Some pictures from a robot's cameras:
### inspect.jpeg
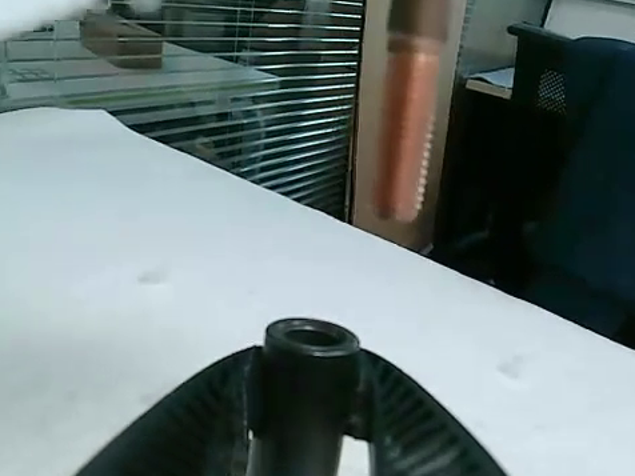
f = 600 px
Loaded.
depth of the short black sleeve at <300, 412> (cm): 11.2
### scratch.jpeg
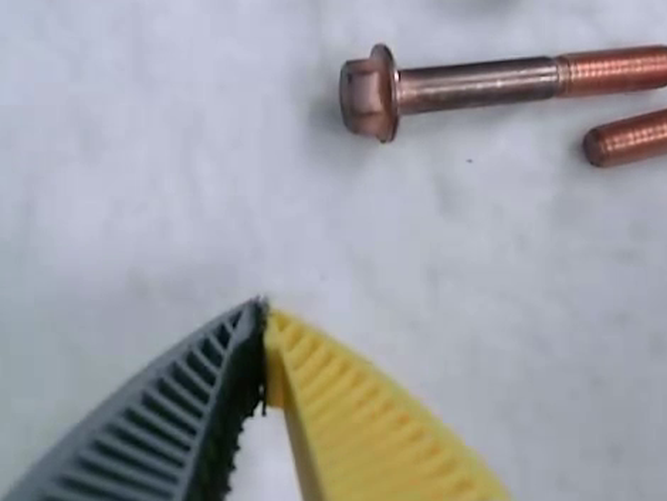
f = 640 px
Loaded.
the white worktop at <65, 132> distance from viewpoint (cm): 14.0
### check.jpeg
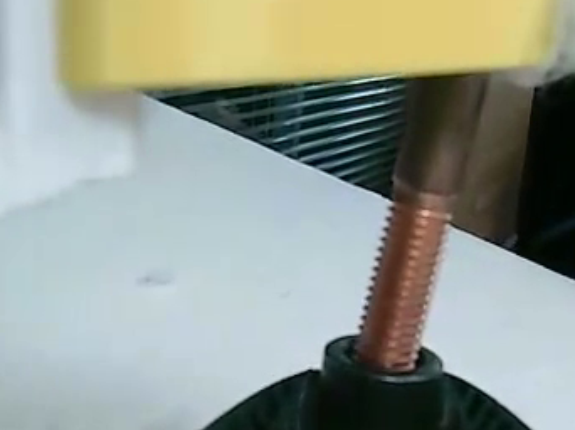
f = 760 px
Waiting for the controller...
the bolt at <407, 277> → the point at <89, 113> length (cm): 6.0
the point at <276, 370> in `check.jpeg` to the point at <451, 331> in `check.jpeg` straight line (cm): 10.0
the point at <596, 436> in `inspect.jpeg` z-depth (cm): 32.0
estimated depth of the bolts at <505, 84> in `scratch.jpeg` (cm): 13.5
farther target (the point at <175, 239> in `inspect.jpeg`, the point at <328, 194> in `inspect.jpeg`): point at <328, 194> in `inspect.jpeg`
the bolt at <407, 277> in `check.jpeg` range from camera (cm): 11.3
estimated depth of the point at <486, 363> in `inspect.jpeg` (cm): 37.1
